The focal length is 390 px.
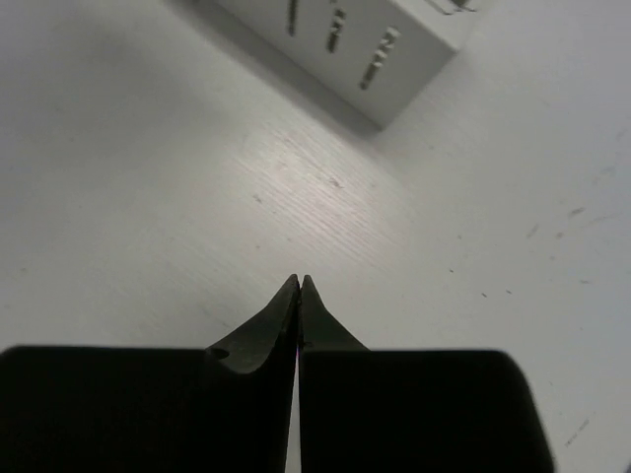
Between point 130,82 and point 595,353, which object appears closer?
point 130,82

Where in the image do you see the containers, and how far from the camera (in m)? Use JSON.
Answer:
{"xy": [365, 59], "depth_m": 0.237}

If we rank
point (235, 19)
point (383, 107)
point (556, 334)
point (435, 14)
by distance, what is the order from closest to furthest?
point (435, 14)
point (383, 107)
point (235, 19)
point (556, 334)

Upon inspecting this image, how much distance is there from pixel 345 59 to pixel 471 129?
0.131 metres

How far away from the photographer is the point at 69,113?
0.284 metres

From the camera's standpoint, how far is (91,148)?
28.5 cm

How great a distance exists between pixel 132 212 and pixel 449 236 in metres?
0.247

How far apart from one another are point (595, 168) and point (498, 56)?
128 mm

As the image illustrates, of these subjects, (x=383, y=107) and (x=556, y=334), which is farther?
(x=556, y=334)

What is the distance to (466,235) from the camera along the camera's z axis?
0.314 meters

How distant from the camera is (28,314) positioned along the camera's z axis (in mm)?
278

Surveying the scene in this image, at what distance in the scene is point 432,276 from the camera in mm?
310

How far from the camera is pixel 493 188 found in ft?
1.042

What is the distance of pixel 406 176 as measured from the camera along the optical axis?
1.018ft

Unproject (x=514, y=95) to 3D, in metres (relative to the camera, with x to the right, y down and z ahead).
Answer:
(0.167, -0.124, 0.322)

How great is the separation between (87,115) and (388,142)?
23.1 centimetres

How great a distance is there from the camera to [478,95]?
0.318m

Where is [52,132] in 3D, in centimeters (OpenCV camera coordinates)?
(-19.5, -8.1, 28.3)
